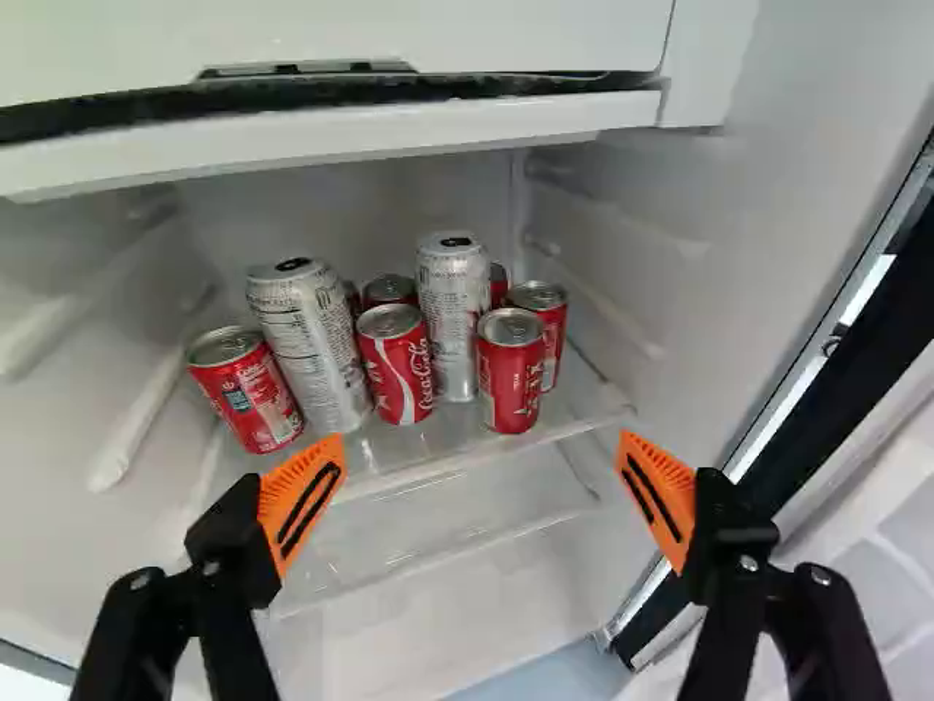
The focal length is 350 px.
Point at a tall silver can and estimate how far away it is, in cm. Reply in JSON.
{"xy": [296, 298], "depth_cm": 24.2}
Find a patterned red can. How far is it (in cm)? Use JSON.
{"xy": [231, 364], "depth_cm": 25.6}
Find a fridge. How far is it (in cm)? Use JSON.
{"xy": [695, 164], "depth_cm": 22.4}
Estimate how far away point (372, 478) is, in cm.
28.9
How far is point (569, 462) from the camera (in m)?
0.490
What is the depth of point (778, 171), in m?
0.180
